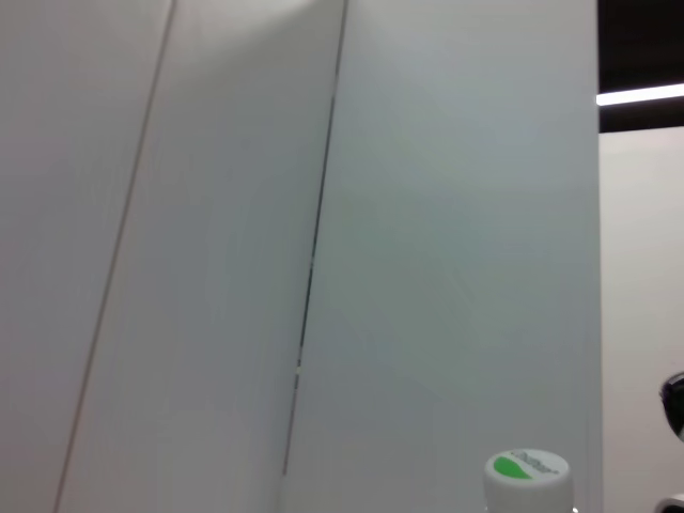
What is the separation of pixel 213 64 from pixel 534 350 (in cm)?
50.9

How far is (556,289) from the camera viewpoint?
82.8 centimetres

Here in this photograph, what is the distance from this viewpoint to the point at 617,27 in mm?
3180

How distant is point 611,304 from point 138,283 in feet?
7.500

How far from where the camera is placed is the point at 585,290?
32.07 inches

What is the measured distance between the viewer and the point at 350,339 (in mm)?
910

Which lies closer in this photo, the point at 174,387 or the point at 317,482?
the point at 174,387

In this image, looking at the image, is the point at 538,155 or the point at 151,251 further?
the point at 538,155

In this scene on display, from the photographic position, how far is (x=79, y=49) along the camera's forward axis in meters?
0.536

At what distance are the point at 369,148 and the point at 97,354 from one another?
1.910ft

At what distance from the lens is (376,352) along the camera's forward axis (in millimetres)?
890

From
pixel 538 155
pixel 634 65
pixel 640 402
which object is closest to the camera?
pixel 538 155

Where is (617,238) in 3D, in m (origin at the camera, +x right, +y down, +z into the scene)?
(1.116, -0.081, 2.601)

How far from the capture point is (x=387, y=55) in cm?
105.8

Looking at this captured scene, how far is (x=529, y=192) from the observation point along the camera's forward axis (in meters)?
0.885

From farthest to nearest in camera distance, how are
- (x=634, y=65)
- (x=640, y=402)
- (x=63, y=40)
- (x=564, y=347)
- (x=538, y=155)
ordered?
(x=634, y=65) → (x=640, y=402) → (x=538, y=155) → (x=564, y=347) → (x=63, y=40)

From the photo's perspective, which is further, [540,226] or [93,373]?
[540,226]

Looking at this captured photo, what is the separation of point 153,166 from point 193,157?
0.212ft

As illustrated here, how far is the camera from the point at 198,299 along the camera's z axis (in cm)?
67.9

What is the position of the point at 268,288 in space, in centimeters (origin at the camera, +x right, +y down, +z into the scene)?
(-8.3, 3.6, 81.3)

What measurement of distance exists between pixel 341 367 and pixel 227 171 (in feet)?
1.078

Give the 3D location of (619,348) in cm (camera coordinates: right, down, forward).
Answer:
(105.8, 33.5, 244.9)

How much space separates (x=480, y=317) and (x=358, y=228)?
0.752 ft
